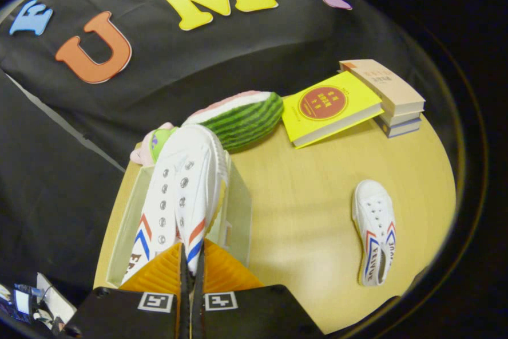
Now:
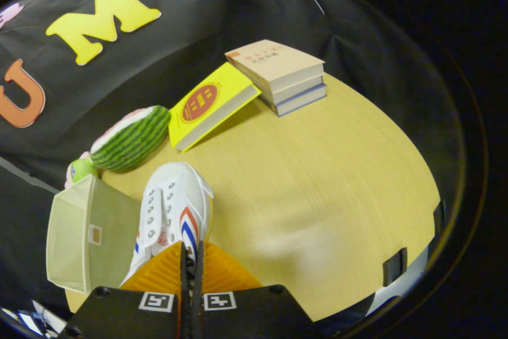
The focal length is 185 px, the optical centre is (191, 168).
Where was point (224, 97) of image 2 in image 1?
[355, 105]
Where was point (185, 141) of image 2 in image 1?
[305, 137]
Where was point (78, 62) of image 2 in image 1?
[182, 26]
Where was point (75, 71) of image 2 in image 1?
[174, 35]
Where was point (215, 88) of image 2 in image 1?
[342, 93]
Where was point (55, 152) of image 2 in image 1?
[124, 117]
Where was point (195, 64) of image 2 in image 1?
[303, 62]
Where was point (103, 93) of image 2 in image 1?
[204, 65]
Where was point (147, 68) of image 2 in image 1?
[259, 52]
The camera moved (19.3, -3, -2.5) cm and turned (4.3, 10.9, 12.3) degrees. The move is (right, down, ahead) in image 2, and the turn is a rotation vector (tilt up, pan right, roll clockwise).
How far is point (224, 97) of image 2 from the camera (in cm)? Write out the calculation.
Same point in image 1: (355, 105)
Lens distortion: too large to triangulate
Depth ≈ 36.9 cm
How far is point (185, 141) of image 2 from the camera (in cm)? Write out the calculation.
Same point in image 1: (305, 137)
Lens distortion: too large to triangulate
Depth ≈ 44.1 cm
